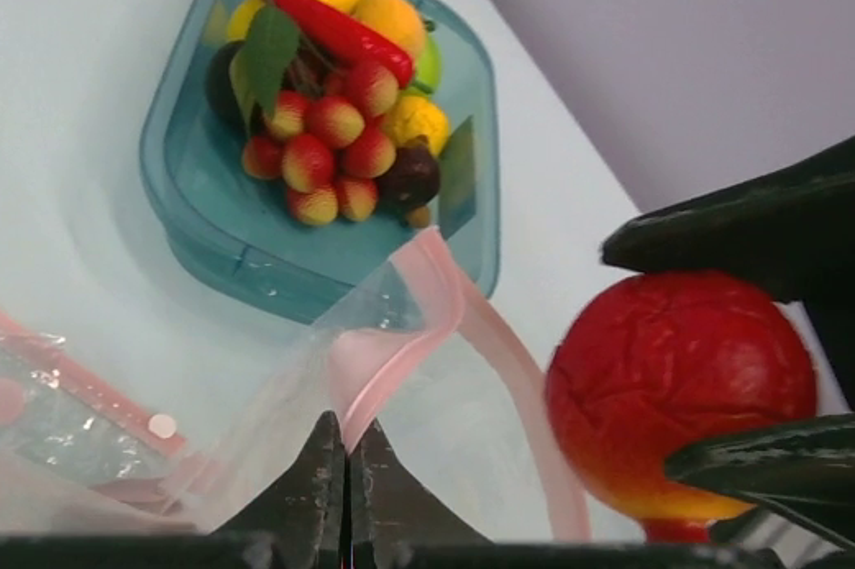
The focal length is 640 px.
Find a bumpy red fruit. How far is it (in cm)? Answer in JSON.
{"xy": [675, 358], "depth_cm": 14.6}
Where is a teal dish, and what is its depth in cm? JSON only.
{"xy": [274, 281], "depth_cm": 38.2}
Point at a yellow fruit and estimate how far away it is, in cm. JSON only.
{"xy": [384, 10], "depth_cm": 49.1}
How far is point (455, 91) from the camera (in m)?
0.575
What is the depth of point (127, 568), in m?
0.033
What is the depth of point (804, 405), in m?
0.141
